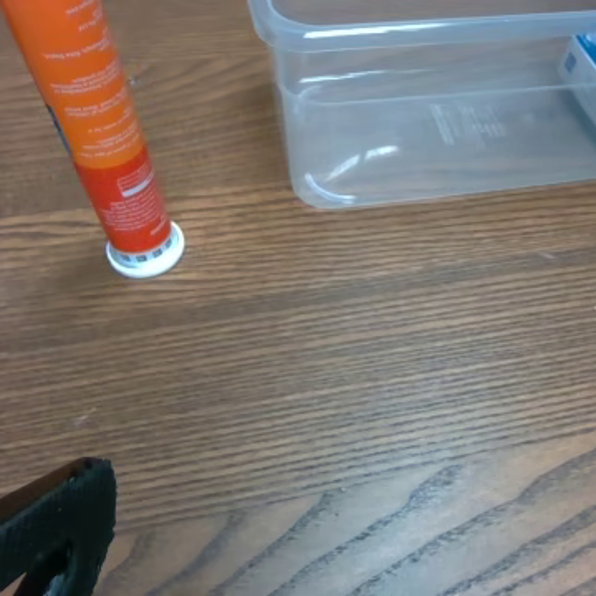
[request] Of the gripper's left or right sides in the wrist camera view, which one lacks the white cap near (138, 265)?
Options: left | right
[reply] right
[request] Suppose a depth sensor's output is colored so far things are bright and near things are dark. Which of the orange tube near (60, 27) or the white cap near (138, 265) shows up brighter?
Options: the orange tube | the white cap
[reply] the white cap
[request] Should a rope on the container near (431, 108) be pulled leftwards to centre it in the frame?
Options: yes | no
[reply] yes
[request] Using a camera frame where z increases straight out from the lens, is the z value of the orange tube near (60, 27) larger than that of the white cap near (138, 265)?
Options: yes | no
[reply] no
